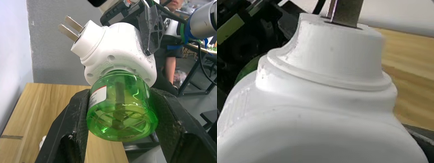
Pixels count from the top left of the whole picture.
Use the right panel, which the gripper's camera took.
**Question:** Give me the depth of pixel (369, 53). (Unit: mm) Roughly is fine. Number only.
**Answer:** 80

**Question:** Pixel (272, 144) further away than pixel (236, 32)?
**Answer:** No.

**Question:** What depth would a depth sensor at the camera report for pixel (265, 113)? (Unit: mm) Roughly is fine. Number only.
**Answer:** 70

**Question:** What's the as-the-crow-flies distance from pixel (329, 115) to pixel (302, 112)? (Unit: mm) Roughly is fine. Number only.
**Answer:** 6

**Question:** Quick one: depth of pixel (302, 112)? (Unit: mm) Roughly is fine. Number only.
**Answer:** 71

**Question:** Guess how far pixel (329, 115) is from the lens. (Unit: mm) Roughly is fine. Number only.
**Answer:** 72

